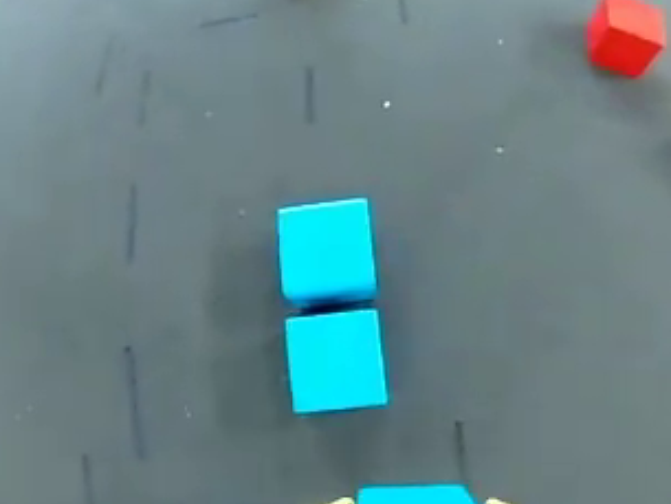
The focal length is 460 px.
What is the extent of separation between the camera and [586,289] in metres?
0.167

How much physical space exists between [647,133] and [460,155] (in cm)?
9.8

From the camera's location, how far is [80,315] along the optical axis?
18.7 cm

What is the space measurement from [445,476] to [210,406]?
0.313 feet

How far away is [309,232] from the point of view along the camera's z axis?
0.501 ft

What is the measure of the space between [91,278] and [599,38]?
259mm

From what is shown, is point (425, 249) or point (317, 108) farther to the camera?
point (317, 108)

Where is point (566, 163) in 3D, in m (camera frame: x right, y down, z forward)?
(0.098, -0.042, 0.182)

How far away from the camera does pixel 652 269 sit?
16.6 cm

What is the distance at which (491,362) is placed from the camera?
164 mm

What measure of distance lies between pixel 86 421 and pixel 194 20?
205 millimetres

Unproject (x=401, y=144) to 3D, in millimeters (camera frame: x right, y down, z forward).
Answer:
(26, -46, 191)

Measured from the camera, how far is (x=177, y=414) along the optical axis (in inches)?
6.76

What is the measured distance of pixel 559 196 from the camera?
17.8 cm

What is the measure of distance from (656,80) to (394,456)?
0.227 meters

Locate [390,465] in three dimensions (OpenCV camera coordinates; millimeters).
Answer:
(19, 79, 158)

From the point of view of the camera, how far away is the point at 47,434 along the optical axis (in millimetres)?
176

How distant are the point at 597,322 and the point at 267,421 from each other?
137mm

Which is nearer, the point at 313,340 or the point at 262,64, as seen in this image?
the point at 313,340

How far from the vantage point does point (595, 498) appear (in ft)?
0.472

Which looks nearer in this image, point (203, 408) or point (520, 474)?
point (520, 474)
